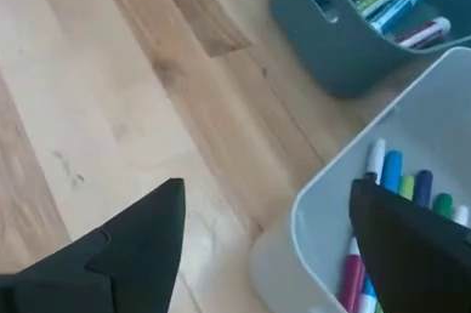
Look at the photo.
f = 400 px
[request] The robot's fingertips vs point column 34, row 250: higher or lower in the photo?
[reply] Higher.
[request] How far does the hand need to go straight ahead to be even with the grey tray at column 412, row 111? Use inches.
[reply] 7.2 inches.
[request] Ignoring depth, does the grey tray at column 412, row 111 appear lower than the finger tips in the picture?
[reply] No.
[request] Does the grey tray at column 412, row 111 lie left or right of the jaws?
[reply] Right.
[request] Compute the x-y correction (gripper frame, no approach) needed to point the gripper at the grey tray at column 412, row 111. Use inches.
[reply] Right 4.9 inches, down 1.5 inches.
